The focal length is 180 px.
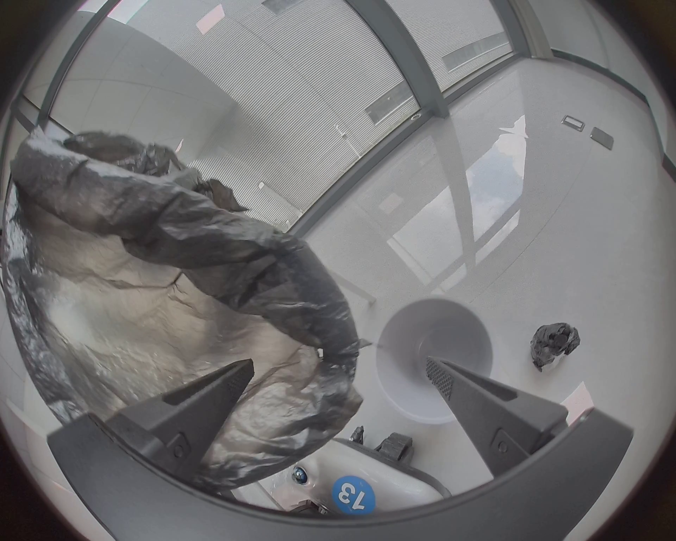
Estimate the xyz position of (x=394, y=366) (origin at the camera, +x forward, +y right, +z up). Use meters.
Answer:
(0.374, 0.127, -0.216)

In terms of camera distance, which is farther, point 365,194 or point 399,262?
point 365,194

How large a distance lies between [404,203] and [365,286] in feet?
1.346

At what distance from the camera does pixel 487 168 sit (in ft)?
1.788

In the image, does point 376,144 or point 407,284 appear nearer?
point 407,284

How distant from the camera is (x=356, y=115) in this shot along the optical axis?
83.6 centimetres

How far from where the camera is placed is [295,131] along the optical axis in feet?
2.650

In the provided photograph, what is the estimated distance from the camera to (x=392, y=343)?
1.245 ft

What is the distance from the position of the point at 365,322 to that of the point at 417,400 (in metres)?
0.383

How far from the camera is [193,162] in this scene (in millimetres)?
714

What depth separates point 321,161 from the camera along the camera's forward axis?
0.960m

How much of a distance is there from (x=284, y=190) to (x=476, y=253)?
1006mm

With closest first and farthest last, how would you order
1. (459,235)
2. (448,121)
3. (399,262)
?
(459,235) < (399,262) < (448,121)

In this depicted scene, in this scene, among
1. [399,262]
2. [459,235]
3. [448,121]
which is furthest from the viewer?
[448,121]

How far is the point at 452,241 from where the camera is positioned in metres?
0.557

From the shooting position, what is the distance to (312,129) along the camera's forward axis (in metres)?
0.827

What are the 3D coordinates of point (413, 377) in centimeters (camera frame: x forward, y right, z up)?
(41.4, 19.7, -27.7)

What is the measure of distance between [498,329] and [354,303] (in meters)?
0.501

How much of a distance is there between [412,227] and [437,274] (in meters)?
0.233

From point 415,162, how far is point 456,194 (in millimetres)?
334

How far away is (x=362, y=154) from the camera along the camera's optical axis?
39.44 inches

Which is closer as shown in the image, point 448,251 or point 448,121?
point 448,251

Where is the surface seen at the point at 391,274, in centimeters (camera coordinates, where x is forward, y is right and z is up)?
(66.7, 20.0, -1.3)
